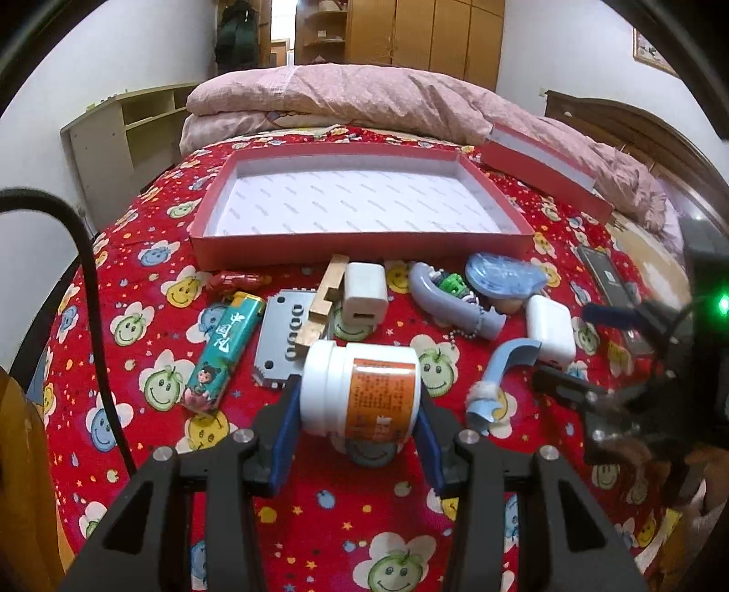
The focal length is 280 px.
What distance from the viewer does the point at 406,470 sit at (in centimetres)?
12.1

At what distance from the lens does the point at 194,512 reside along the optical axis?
95mm

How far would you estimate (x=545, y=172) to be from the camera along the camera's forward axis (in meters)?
0.353

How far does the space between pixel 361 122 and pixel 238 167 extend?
52.6cm

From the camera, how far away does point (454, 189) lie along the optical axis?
29.6 centimetres

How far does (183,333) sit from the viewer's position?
0.517ft

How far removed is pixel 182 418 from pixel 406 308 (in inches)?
6.07

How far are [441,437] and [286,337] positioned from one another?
0.344 feet

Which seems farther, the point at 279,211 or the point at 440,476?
the point at 279,211

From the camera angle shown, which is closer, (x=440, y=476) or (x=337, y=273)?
(x=440, y=476)

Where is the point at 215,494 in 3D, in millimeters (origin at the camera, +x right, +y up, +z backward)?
(-33, -44, -50)

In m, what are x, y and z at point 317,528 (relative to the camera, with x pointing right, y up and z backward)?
(-0.016, -0.101, -0.101)

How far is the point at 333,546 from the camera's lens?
3.75 inches

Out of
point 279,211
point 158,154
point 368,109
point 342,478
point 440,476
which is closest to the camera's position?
point 440,476

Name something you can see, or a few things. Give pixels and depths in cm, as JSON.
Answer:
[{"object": "blue tape dispenser", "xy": [501, 273], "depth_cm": 18.4}, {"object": "white pill bottle", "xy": [360, 383], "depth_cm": 9.5}, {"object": "empty red shallow box", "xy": [365, 242], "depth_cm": 18.3}, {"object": "white charger cube", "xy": [365, 294], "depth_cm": 15.5}, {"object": "grey metal plate", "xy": [278, 342], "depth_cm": 15.3}, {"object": "lighter", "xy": [226, 351], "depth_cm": 14.4}]

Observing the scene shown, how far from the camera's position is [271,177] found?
0.924 ft

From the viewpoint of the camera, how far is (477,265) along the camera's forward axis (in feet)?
0.609

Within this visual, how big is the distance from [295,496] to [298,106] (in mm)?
798
